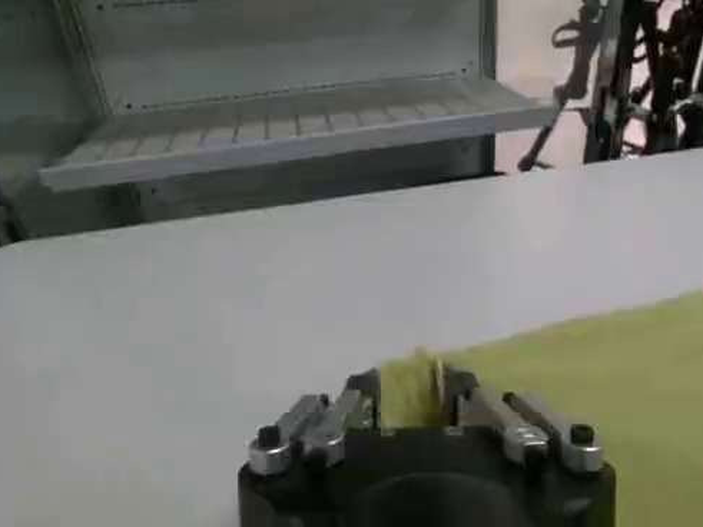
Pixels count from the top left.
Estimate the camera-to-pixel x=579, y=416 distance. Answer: 0.199 metres.
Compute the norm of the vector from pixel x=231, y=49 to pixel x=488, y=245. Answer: 0.941 metres.
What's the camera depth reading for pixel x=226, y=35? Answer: 1.056 metres.
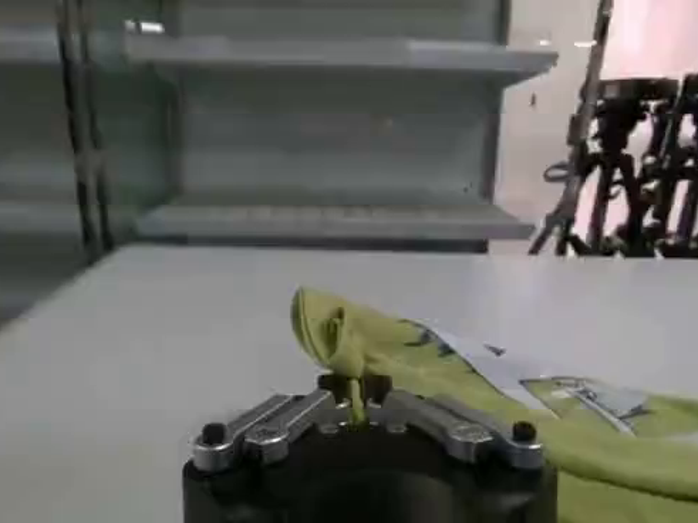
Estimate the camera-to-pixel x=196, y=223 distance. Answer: 1.033 metres.
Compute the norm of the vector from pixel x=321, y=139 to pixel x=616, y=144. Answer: 0.761 metres.
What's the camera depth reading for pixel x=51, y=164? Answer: 1.326 metres.
